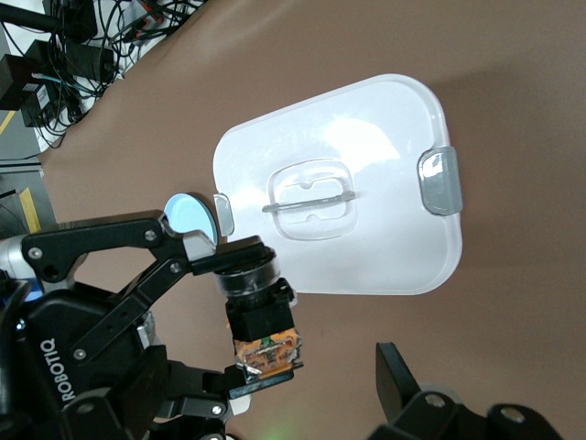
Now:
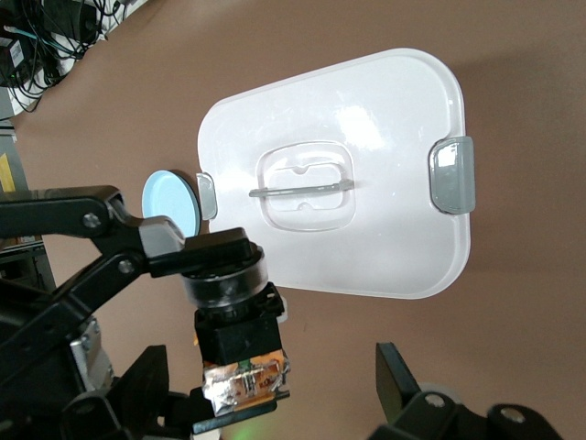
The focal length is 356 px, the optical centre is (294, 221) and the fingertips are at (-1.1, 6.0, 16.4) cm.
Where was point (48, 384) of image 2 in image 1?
[124, 358]
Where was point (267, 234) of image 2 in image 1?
[280, 244]
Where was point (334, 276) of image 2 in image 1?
[341, 278]
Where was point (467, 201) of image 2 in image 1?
[454, 202]
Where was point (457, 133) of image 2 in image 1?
[441, 144]
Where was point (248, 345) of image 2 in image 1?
[268, 325]
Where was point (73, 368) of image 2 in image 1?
[140, 347]
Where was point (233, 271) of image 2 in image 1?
[253, 267]
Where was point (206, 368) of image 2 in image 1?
[236, 345]
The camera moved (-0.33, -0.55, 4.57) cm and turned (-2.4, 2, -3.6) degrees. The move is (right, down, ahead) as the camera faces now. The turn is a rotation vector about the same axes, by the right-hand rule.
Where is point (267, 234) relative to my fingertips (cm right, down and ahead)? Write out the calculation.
Match in image 1: (280, 244)
Lens distortion: small
Corrected for the turn = (280, 244) rotated by (2.4, -2, 3.6) degrees = (267, 228)
Parallax in y = 228 - 234 = -6 px, too small to triangulate
Depth by eye ~ 42.8 cm
Right of the camera = (x - centre x) * depth / focal length = (267 - 294) * 42.8 / 356 = -3.2 cm
Down from the camera = (y - centre y) * depth / focal length = (234 - 221) * 42.8 / 356 = 1.6 cm
From the fingertips = (right, down, depth) - fingertips = (-3.2, 1.6, 42.8) - (-1.1, 6.0, 16.4) = (-2.1, -4.4, 26.4) cm
If I closed now, would that point be between the fingertips? no
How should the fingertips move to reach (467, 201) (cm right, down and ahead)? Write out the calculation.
Match in image 1: (454, 202)
Lens distortion: small
Corrected for the turn = (454, 202) rotated by (2.4, -2, 3.6) degrees = (441, 197)
Parallax in x = 441 - 467 = -26 px
Pixels from centre = 441 - 294 = 147 px
Depth = (focal length * move right - pixels from centre * move ahead) / parallax = (356 * (-0.33) - 147 * 4.57) / (-26) = (-117.48 - 671.79) / (-26) = -789.27 / (-26) = 30.4 cm
Right of the camera = (x - centre x) * depth / focal length = (467 - 294) * 30.4 / 356 = 14.8 cm
Down from the camera = (y - centre y) * depth / focal length = (201 - 221) * 30.4 / 356 = -1.7 cm
From the fingertips = (right, down, depth) - fingertips = (14.8, -1.7, 30.4) - (-1.1, 6.0, 16.4) = (15.9, -7.7, 14.0) cm
If I closed now, would that point be between the fingertips? no
